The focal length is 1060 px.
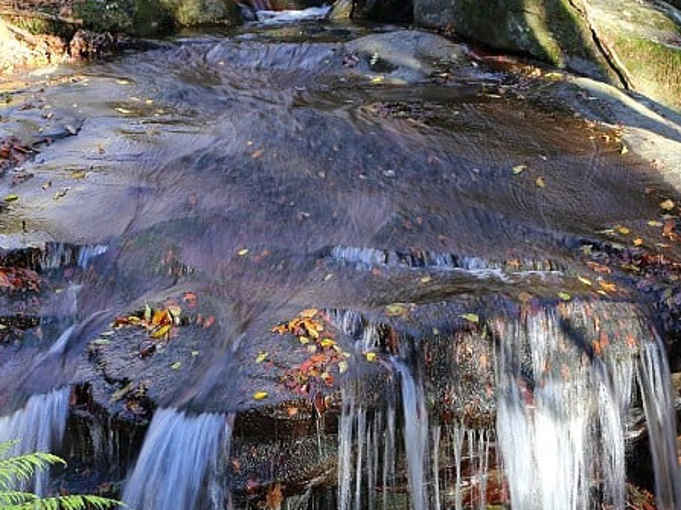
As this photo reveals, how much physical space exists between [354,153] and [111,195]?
2.22 metres

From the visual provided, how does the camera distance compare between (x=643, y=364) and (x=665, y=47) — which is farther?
(x=665, y=47)

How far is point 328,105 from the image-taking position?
11071 millimetres

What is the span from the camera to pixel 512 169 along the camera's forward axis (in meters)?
9.39

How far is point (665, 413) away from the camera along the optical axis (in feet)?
23.9

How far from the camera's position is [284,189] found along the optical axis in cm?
903

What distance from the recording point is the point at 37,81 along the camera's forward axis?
485 inches

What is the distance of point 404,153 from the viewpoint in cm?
974

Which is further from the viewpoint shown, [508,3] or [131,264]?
[508,3]

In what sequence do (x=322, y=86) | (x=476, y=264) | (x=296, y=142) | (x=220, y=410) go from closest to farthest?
(x=220, y=410) < (x=476, y=264) < (x=296, y=142) < (x=322, y=86)

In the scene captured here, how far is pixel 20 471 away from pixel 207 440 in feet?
5.16

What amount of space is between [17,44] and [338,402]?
8640 mm

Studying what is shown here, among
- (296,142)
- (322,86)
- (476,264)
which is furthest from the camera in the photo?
(322,86)

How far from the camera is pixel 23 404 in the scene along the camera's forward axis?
6968mm

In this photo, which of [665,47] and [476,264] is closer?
[476,264]

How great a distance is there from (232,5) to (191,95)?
4.20m

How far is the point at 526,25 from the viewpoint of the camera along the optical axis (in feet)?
40.9

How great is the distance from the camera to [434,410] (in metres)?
6.67

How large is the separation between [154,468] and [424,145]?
4.60 metres

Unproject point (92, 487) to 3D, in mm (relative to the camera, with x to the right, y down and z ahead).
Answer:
(-1559, 1464, 6632)

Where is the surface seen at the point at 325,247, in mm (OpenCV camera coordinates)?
(-115, -56, 8084)

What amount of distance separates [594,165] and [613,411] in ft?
9.91

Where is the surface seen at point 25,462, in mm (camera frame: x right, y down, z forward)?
(-1487, 978, 4993)
